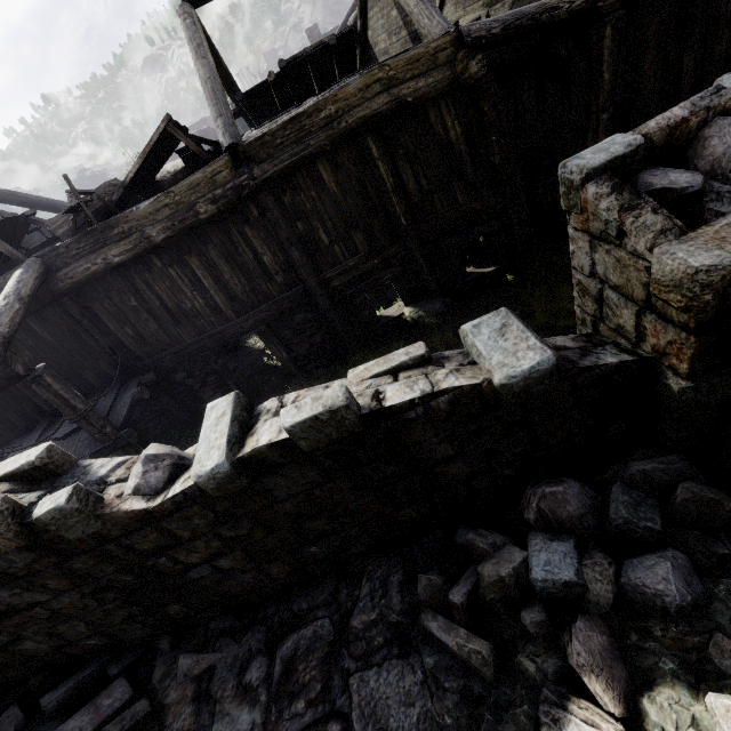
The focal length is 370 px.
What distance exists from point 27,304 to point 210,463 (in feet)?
21.8

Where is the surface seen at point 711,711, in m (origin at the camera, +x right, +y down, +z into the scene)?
(1.90, 1.90, 2.01)

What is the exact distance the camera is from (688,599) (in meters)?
2.44

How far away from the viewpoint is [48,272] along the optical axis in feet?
24.6

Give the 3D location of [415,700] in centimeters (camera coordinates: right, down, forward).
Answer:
(42, 283, 309)

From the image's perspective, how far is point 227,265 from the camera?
804cm

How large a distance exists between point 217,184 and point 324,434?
6585 millimetres

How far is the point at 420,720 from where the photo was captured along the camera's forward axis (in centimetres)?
299

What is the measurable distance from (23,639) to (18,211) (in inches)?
2571

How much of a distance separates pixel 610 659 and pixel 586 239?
302 cm

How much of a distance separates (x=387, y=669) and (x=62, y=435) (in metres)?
8.43

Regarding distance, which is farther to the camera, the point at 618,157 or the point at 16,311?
the point at 16,311

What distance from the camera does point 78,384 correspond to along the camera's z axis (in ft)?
29.3

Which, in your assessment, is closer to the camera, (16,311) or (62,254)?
(16,311)

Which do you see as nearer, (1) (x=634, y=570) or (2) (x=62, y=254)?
(1) (x=634, y=570)

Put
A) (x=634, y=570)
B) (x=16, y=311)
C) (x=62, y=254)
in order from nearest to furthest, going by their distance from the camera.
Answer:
1. (x=634, y=570)
2. (x=16, y=311)
3. (x=62, y=254)

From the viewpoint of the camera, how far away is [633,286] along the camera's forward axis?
271 centimetres

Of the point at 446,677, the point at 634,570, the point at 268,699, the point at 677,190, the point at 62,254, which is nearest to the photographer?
the point at 677,190

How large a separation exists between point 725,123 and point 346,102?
6.01 metres

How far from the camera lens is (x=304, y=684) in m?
3.54

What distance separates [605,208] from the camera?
2.62 meters

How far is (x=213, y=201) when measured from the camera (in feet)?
23.8

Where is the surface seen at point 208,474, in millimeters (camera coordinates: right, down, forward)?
(-1188, 825, 2766)
